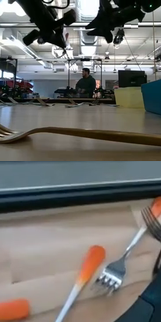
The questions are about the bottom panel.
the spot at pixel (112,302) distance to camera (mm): 319
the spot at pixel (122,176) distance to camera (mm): 1699
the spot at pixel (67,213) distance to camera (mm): 386
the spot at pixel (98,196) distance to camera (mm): 392
